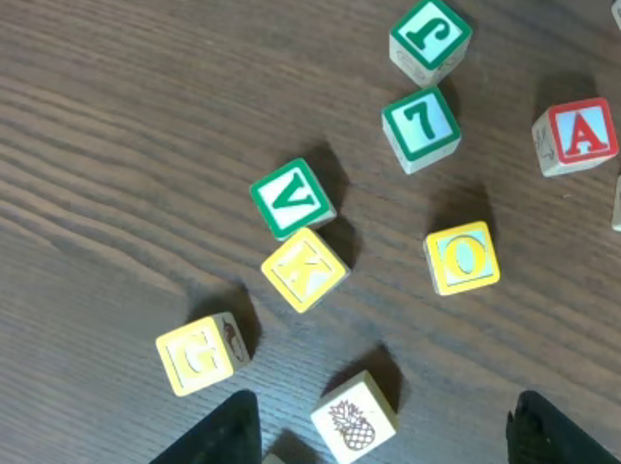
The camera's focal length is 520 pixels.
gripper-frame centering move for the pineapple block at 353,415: 12 millimetres left, 107 millimetres down
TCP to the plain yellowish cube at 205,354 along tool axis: 124 millimetres
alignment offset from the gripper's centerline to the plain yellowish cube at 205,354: 82 millimetres left, 84 millimetres down
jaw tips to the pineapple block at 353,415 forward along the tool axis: 109 millimetres
